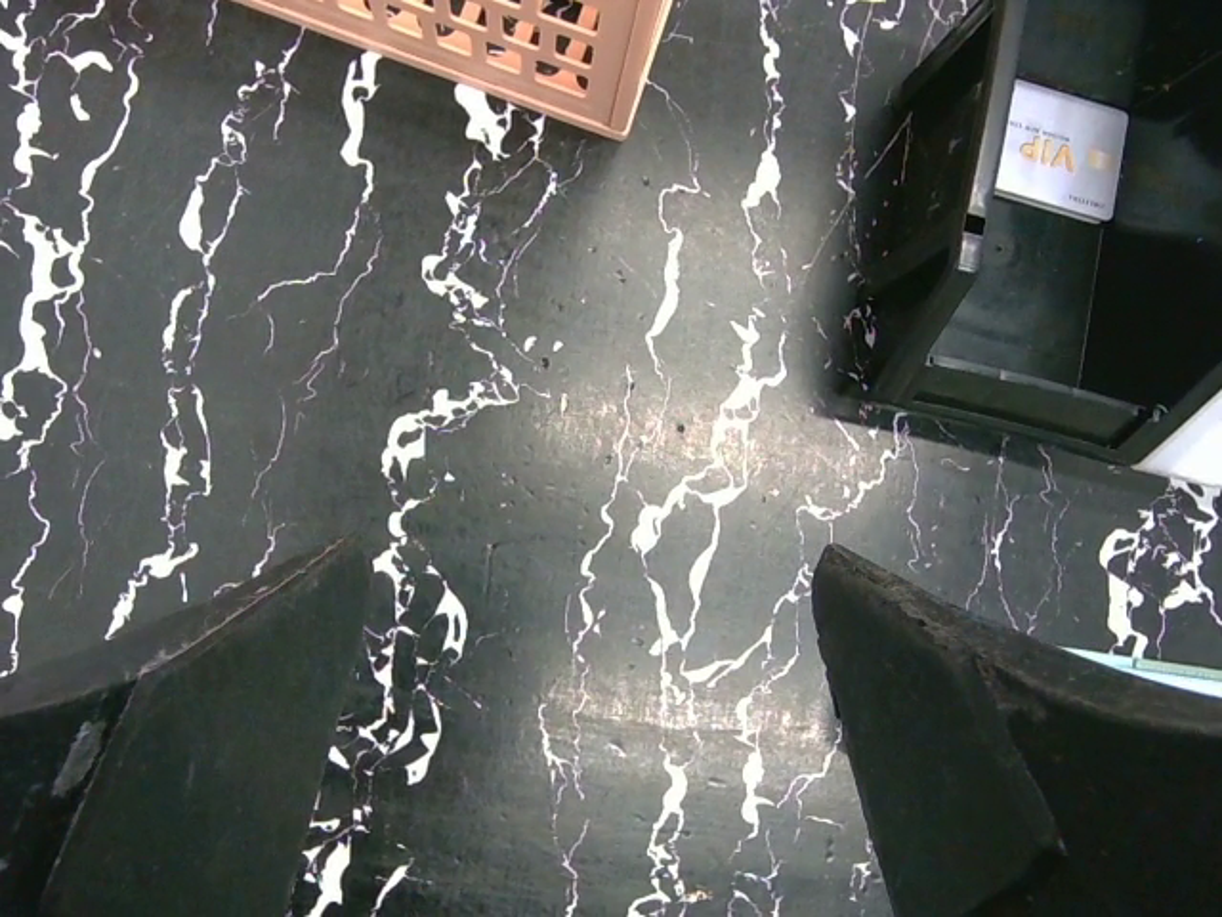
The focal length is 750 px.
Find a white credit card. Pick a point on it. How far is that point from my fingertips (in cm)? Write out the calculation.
Where the fingertips would meet: pixel (588, 558), depth ≈ 14.9 cm
White credit card: pixel (1062, 151), depth ≈ 33.8 cm
Forward = object depth - fingertip depth = 33.8 - 14.9 = 18.9 cm
Right of the fingertips ≈ 21.4 cm
Down from the fingertips ≈ -16.1 cm
Straight-line distance = √(forward² + right² + down²) = √(18.9² + 21.4² + (-16.1)²) = 32.8 cm
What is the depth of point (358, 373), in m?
0.31
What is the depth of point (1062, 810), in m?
0.07
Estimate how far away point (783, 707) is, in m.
0.32
